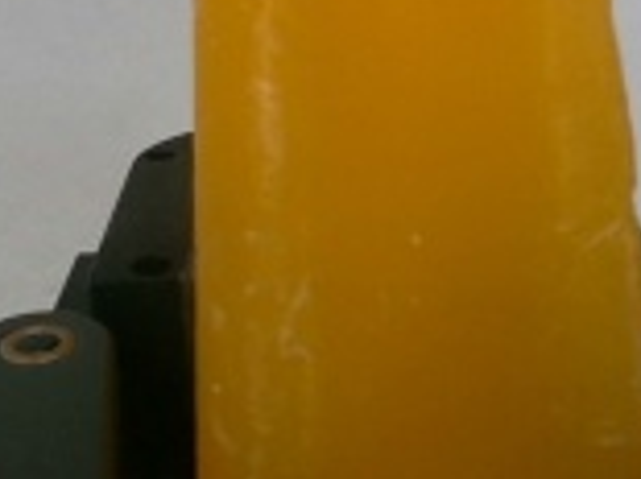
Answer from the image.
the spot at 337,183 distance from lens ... 7.2cm.
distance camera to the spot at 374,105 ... 7.3cm.
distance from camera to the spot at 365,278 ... 7.1cm.
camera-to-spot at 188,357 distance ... 8.3cm.
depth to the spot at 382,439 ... 6.8cm.
